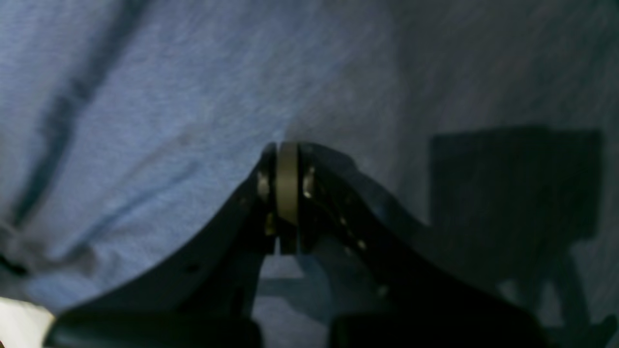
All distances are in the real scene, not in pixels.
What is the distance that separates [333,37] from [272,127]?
0.049m

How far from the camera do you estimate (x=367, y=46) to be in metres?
0.107

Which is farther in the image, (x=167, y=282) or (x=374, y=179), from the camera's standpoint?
(x=374, y=179)

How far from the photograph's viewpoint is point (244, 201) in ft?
0.266

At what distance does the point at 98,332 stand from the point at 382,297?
49mm

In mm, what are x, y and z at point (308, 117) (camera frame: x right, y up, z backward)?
(0, 26, -123)

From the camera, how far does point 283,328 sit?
0.155 m

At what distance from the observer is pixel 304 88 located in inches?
4.79

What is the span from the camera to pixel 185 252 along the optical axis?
62 millimetres

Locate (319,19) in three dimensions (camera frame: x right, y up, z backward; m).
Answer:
(0.004, 0.067, -0.113)

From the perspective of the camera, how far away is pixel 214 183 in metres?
0.156

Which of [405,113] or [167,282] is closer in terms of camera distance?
[167,282]

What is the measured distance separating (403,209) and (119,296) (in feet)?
0.325

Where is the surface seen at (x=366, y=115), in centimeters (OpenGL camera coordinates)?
(2.4, 2.5, -11.2)

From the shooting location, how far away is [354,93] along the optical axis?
0.113 m

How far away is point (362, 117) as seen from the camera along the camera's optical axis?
0.113 meters

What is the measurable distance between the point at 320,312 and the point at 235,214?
0.308 ft

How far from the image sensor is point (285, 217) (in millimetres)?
91
